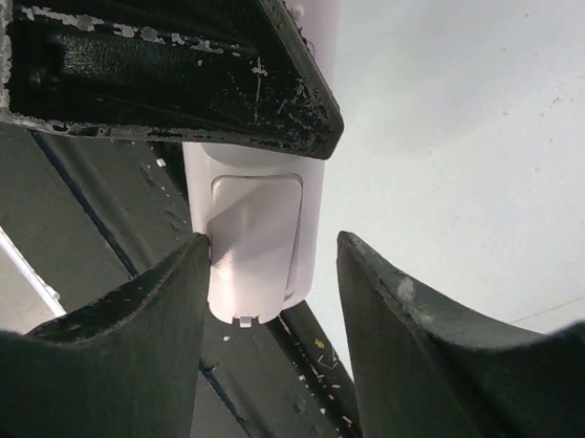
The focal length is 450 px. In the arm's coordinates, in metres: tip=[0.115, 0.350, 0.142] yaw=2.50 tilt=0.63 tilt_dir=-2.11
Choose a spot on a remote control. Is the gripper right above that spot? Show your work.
Remote control: at (256, 239)
Spot straight below the gripper: (272, 239)
Offset right in the image ≈ -0.005 m
Offset up in the image ≈ 0.000 m
Image right, in the arm's axes = (cos(yaw), sin(yaw)) = (cos(2.50), sin(2.50)) = (-0.801, 0.598)
Image up, in the arm's axes = (-sin(yaw), cos(yaw)) = (-0.598, -0.801)
Move = offset right · image right + offset up · image up = -0.005 · (-0.801, 0.598) + 0.000 · (-0.598, -0.801) = (0.004, -0.003) m
New position = tip + move = (0.115, 0.350) + (0.004, -0.003) = (0.119, 0.347) m
Length of the move = √(0.004² + (-0.003)²) = 0.005 m
Lined up (within 0.02 m)? 0.005 < 0.02, so yes
